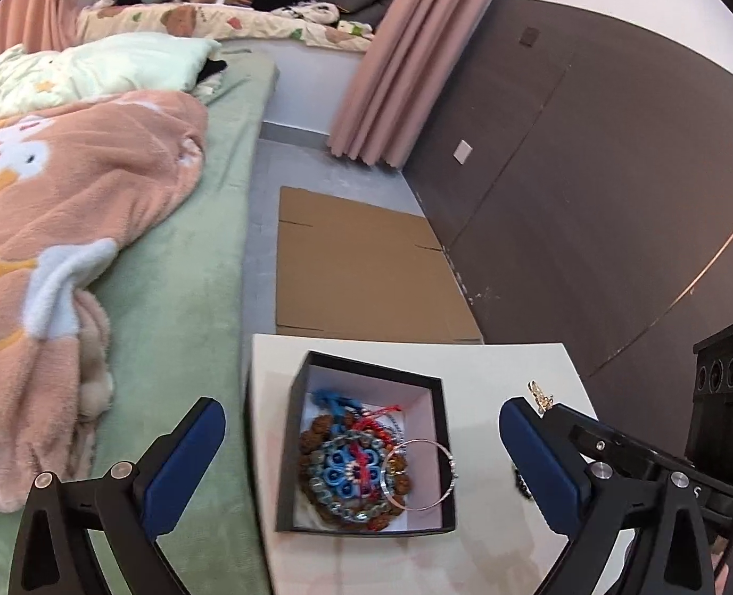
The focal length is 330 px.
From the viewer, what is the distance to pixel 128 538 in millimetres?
38

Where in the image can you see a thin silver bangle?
[419,475]

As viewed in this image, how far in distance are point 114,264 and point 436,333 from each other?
91.8 cm

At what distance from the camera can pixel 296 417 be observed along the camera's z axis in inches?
7.24

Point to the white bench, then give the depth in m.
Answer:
(491, 376), 0.350 m

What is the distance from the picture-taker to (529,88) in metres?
0.913

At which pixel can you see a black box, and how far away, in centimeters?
(366, 445), 21.0 centimeters

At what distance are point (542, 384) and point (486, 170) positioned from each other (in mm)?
1002

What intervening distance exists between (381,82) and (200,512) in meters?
1.563

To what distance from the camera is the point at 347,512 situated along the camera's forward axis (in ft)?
0.572

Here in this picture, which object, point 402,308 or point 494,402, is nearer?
point 494,402

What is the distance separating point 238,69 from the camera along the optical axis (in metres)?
0.802

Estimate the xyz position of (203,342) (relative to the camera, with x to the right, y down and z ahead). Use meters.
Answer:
(-0.137, 0.037, 0.249)

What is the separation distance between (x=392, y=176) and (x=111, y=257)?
1.642m

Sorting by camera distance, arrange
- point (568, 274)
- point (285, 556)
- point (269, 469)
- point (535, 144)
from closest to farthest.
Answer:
point (285, 556)
point (269, 469)
point (568, 274)
point (535, 144)

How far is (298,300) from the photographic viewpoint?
0.908 m

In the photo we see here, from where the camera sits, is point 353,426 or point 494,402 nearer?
point 353,426

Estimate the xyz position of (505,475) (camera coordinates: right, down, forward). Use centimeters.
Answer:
(13.8, 17.5, 26.8)

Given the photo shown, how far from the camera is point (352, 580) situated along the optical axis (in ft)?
0.540

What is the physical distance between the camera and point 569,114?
0.773m
